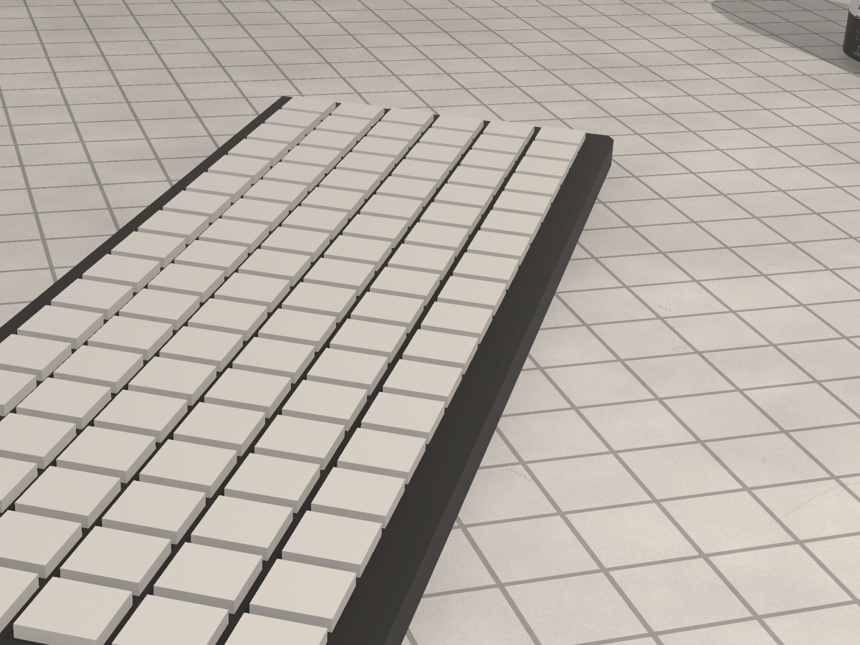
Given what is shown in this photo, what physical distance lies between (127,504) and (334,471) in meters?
0.045

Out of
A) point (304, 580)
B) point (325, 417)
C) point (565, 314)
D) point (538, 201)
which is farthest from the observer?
point (538, 201)

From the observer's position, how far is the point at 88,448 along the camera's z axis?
34.3 centimetres

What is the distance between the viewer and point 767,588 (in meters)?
0.338

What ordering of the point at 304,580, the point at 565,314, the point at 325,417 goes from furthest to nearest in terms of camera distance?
the point at 565,314 → the point at 325,417 → the point at 304,580

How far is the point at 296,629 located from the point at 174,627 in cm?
2.2

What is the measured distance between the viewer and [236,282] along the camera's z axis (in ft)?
1.413

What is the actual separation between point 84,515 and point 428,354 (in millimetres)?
108

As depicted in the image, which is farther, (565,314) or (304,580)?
(565,314)

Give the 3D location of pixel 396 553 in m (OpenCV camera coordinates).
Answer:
(-0.007, 0.046, 0.317)

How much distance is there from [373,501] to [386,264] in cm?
13.8

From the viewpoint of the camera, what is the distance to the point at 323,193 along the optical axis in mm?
499

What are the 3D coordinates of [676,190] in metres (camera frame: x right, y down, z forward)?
(0.089, -0.048, 0.572)

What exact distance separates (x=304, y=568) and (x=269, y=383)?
0.080 meters

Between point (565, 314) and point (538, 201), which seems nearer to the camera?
point (565, 314)

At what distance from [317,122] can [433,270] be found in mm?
145

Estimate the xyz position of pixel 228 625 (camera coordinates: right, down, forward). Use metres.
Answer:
(-0.037, 0.056, 0.291)

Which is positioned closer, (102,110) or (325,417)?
(325,417)

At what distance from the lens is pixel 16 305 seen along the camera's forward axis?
0.450 metres

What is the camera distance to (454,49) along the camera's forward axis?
74.0 centimetres

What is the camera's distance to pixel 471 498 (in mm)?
365

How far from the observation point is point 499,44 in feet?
2.472

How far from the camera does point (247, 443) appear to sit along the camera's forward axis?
0.352 meters
